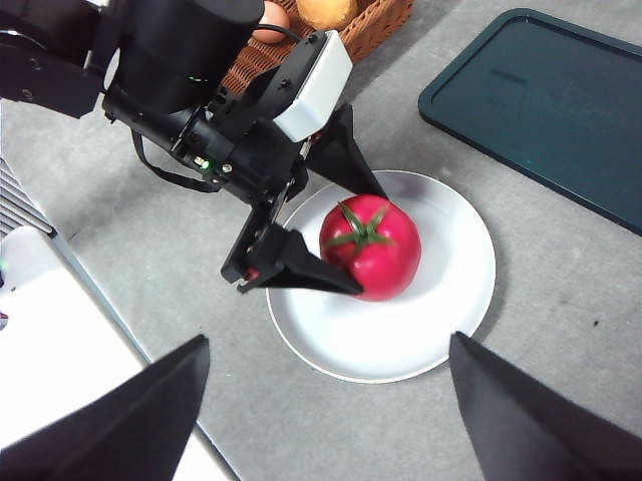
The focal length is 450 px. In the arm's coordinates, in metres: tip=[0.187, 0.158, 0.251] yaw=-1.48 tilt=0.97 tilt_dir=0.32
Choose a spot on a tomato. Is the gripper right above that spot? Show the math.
Tomato: pixel (371, 246)
Where the gripper would land: (427, 455)
Error right in the image ≈ -0.016 m
Error up in the image ≈ 0.119 m
Image right, in the arm's axes = (cos(yaw), sin(yaw)) = (cos(-1.48), sin(-1.48)) = (0.091, -0.996)
Image up, in the arm's axes = (-sin(yaw), cos(yaw)) = (0.996, 0.091)
Move = error right · image right + error up · image up = -0.016 · (0.091, -0.996) + 0.119 · (0.996, 0.091) = (0.117, 0.027) m
Goal = tip + move = (0.187, 0.158) + (0.117, 0.027) = (0.304, 0.185) m
Length of the move = √(0.117² + 0.027²) = 0.120 m
Lined up (within 0.02 m)? 0.120 ≥ 0.02, so no
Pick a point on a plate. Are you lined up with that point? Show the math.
Plate: pixel (441, 302)
Where the gripper would land: (427, 455)
Error right in the image ≈ 0.023 m
Error up in the image ≈ 0.105 m
Image right, in the arm's axes = (cos(yaw), sin(yaw)) = (cos(-1.48), sin(-1.48)) = (0.091, -0.996)
Image up, in the arm's axes = (-sin(yaw), cos(yaw)) = (0.996, 0.091)
Move = error right · image right + error up · image up = 0.023 · (0.091, -0.996) + 0.105 · (0.996, 0.091) = (0.107, -0.013) m
Goal = tip + move = (0.187, 0.158) + (0.107, -0.013) = (0.294, 0.145) m
Length of the move = √(0.107² + (-0.013)²) = 0.108 m
Lined up (within 0.02 m)? 0.108 ≥ 0.02, so no
